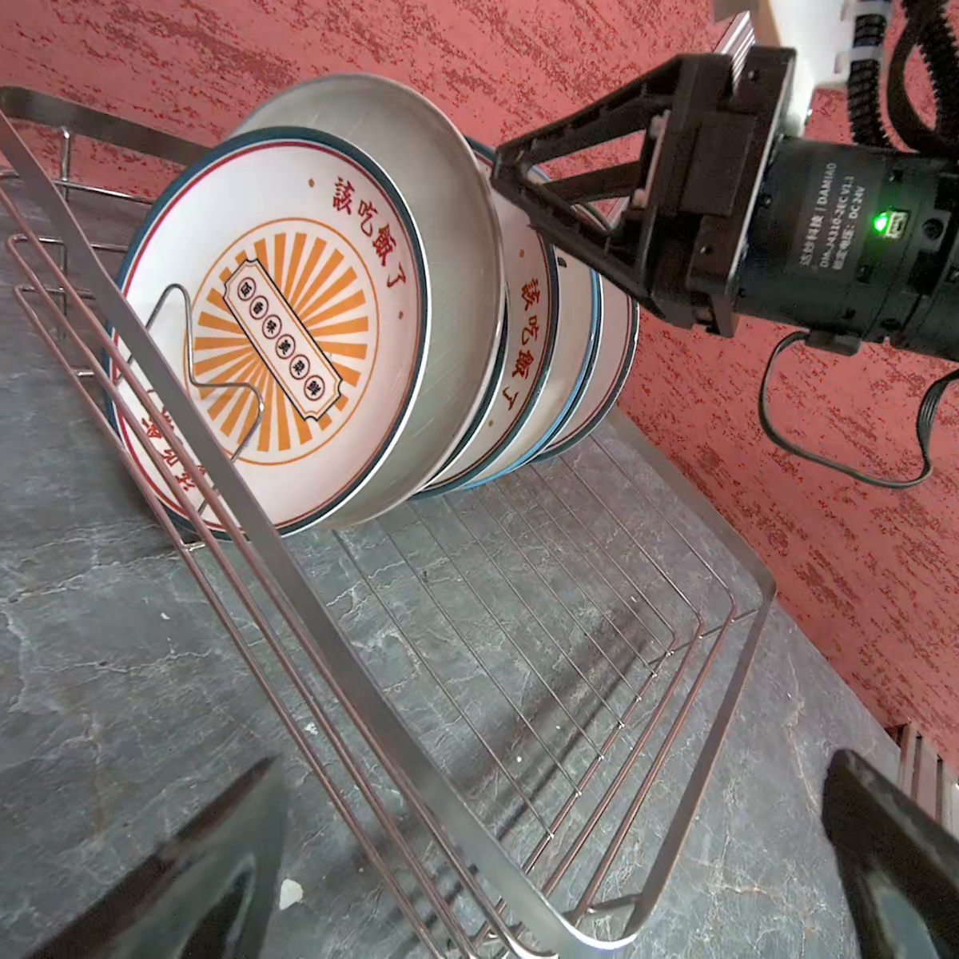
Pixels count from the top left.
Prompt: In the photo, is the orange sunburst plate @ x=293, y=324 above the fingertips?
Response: Yes.

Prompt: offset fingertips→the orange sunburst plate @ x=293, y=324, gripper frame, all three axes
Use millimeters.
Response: 122 millimeters left, 33 millimeters up, 199 millimeters forward.

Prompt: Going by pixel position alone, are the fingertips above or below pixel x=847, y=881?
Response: Above.

